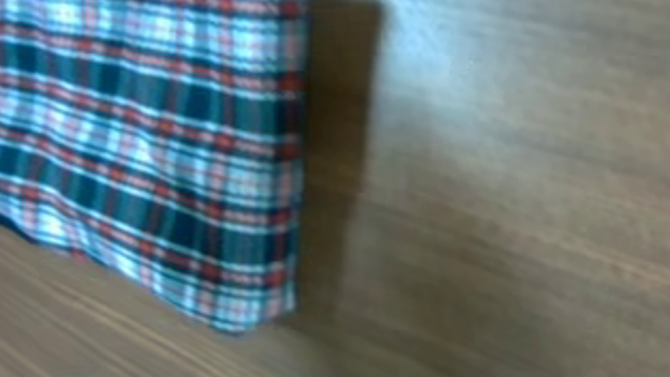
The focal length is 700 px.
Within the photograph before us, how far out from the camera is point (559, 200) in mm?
332

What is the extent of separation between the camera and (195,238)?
1.317 ft

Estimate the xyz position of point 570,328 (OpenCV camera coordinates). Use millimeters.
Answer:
(117, 70, 334)

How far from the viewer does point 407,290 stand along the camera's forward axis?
15.04 inches

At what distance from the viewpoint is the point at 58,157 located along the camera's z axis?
0.478 meters

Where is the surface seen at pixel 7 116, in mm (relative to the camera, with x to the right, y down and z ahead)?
(-221, -50, 514)

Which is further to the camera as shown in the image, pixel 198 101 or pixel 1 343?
pixel 1 343

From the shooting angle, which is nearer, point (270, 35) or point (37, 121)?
point (270, 35)

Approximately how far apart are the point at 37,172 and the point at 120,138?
9.1 centimetres

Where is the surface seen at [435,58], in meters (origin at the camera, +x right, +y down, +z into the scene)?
(0.054, -0.069, 0.363)

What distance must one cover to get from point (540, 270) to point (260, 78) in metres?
0.171

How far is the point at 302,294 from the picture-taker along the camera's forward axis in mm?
421

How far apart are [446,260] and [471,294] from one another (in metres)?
0.023

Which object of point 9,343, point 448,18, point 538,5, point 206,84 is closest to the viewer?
point 538,5

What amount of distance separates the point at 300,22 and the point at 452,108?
3.53 inches

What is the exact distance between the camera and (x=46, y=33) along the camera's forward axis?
0.472 metres

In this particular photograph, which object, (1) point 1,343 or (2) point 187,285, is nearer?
(2) point 187,285

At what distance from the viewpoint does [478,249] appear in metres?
0.358

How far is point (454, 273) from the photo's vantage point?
366mm

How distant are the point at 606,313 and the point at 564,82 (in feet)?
0.376

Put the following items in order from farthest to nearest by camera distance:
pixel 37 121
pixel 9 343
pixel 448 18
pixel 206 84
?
pixel 9 343, pixel 37 121, pixel 206 84, pixel 448 18

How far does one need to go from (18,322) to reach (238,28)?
336mm

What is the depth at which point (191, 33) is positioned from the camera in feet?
1.282
